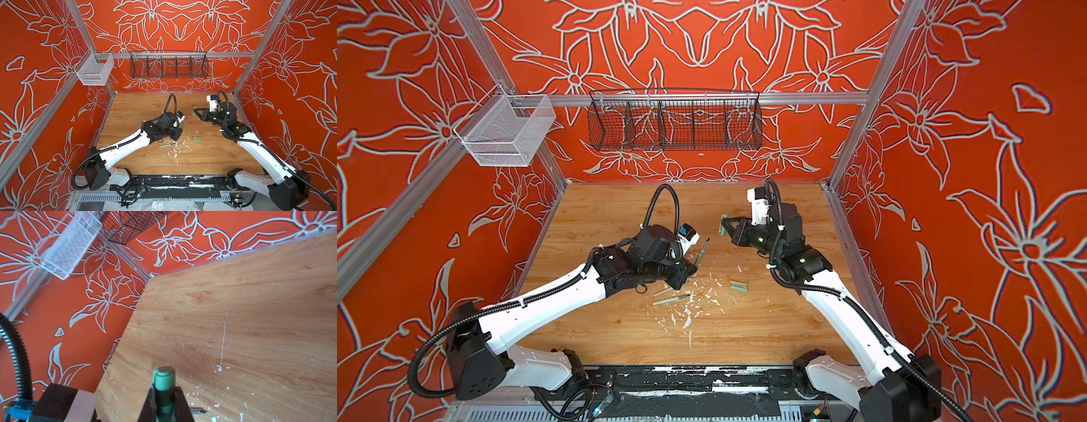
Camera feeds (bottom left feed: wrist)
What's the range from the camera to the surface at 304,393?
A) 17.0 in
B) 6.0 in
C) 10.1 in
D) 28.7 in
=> C
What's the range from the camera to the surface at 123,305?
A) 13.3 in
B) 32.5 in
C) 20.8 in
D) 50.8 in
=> B
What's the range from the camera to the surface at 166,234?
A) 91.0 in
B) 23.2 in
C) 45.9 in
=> B
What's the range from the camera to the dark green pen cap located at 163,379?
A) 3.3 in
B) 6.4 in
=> A
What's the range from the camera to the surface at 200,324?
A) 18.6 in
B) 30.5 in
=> A
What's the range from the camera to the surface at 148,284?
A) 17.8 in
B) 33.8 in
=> B
